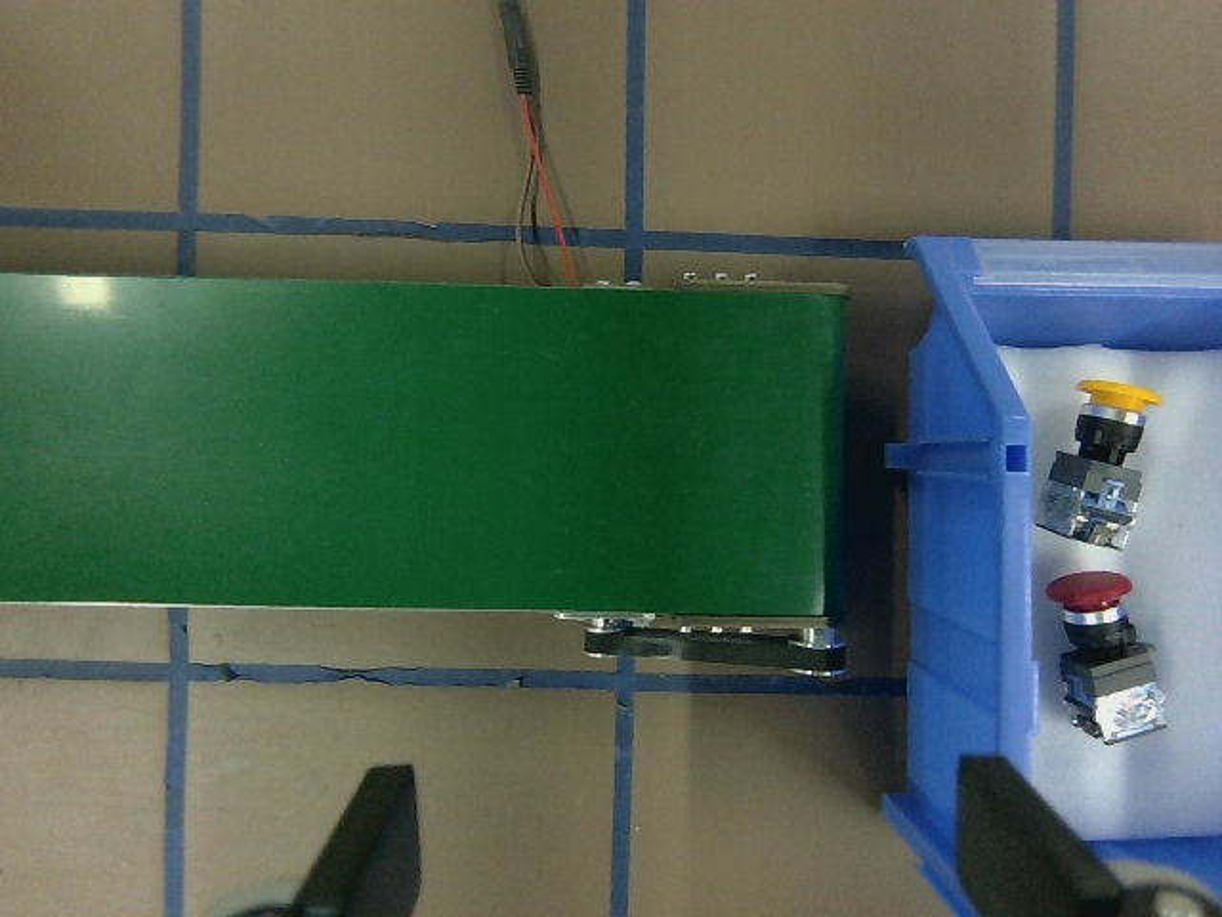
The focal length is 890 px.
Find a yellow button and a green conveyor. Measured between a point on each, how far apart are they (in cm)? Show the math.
Yellow button: pixel (1114, 455), depth ≈ 42.8 cm
Green conveyor: pixel (421, 440), depth ≈ 40.7 cm
Offset across the image ≈ 33.0 cm
Depth offset = 42.8 − 40.7 = 2.1 cm
Total distance = √(offset across the image² + depth offset²) = √(33.0² + 2.1²) = 33.1 cm
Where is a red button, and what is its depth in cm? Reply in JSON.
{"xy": [1106, 648], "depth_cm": 43.6}
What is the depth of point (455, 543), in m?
0.407
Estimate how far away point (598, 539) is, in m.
0.409
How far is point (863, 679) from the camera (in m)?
0.488
